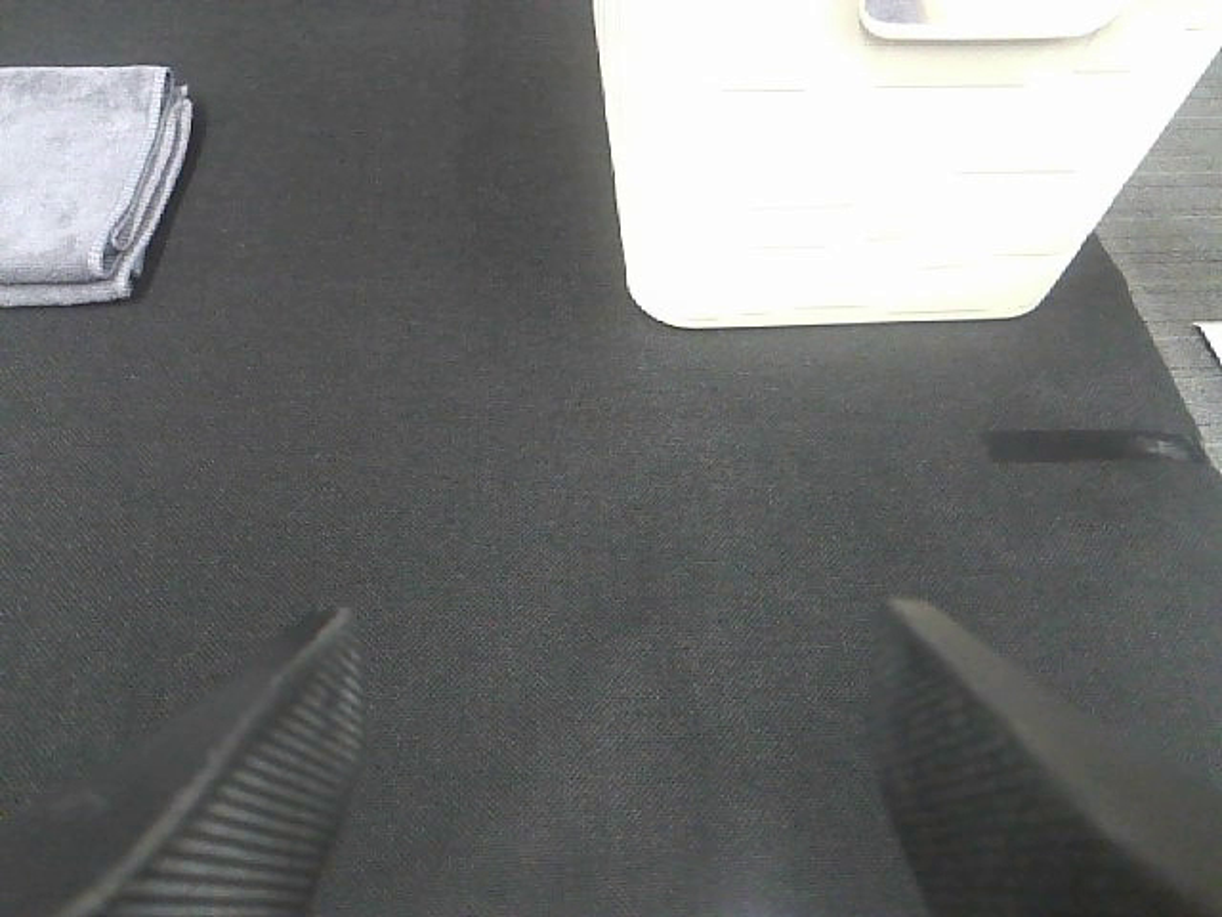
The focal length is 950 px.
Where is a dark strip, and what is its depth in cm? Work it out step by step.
Location: (1012, 447)
Endpoints: (988, 447), (1201, 447)
Apparent span = 1201 - 988 = 213 px
Actual span: about 9.6 cm
Distance = focal length * actual span / apparent span = 950 * 9.6 / 213 = 42.8 cm
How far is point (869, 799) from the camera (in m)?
0.335
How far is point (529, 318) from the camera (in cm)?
46.9
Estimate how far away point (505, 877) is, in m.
0.316
